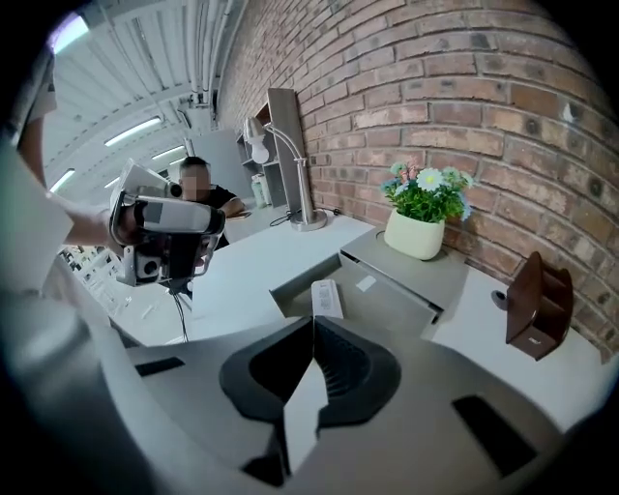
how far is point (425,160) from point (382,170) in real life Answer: Around 13.1cm
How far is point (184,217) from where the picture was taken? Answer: Around 9.7cm
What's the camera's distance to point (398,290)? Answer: Around 22.9cm
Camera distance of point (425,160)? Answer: Around 27.8cm
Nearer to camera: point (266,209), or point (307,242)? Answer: Point (307,242)
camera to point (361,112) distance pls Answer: Around 34.2cm
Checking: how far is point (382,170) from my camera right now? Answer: Around 39.0cm
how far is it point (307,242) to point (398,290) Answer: Around 31.1cm
